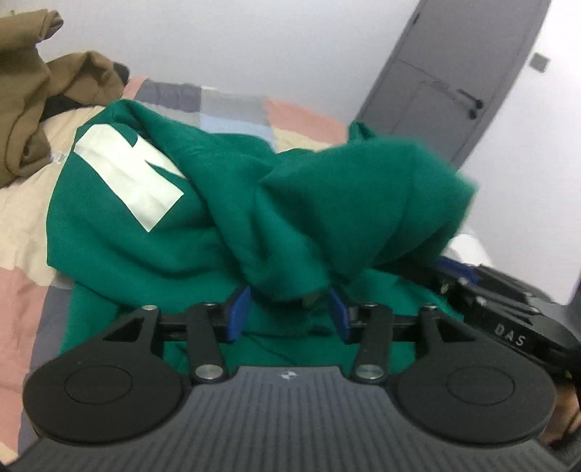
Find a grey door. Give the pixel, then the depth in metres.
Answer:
(454, 73), 1.171 metres

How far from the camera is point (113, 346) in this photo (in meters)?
0.061

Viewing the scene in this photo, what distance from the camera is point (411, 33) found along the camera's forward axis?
1.428 metres

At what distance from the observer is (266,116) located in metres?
0.629

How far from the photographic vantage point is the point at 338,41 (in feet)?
4.784

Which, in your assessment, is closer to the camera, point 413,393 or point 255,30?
point 413,393

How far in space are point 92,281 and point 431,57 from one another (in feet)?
6.399

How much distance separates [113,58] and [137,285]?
5.430 ft

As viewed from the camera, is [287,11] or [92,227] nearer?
[92,227]

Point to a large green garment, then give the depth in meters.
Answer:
(153,232), 0.231 meters

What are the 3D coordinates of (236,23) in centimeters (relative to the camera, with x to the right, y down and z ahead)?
(-31.6, -122.0, 121.2)

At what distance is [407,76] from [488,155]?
2.788 ft

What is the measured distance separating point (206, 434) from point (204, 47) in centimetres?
173.9

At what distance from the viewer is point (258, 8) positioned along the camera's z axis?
1.175 meters

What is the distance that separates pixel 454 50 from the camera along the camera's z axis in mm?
1137

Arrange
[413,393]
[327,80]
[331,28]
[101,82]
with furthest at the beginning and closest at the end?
[327,80] > [331,28] > [101,82] > [413,393]

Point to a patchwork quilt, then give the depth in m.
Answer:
[232,105], 0.615 m

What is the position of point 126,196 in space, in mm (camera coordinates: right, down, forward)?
(-161, -34, 230)

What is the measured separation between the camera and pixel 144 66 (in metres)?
1.217

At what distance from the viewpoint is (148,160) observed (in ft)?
0.858
